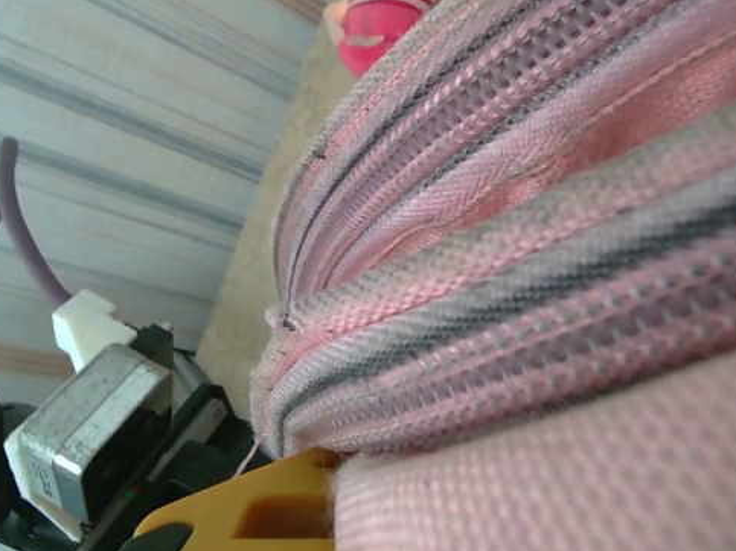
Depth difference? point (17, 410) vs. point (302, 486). 202 millimetres
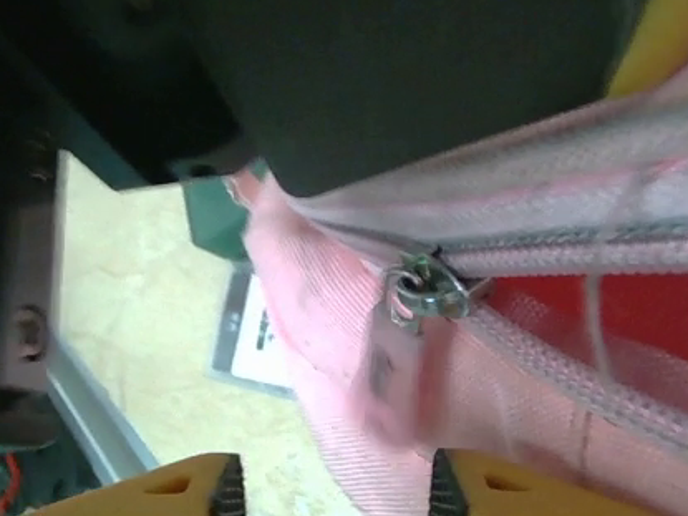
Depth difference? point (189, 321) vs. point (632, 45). 279 millimetres
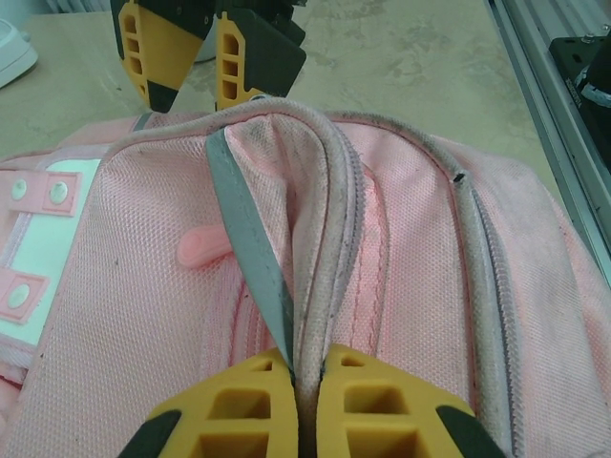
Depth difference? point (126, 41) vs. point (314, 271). 143 millimetres
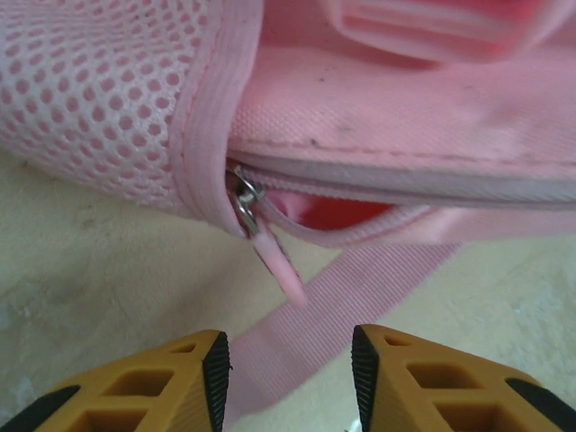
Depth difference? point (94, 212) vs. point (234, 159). 80 millimetres
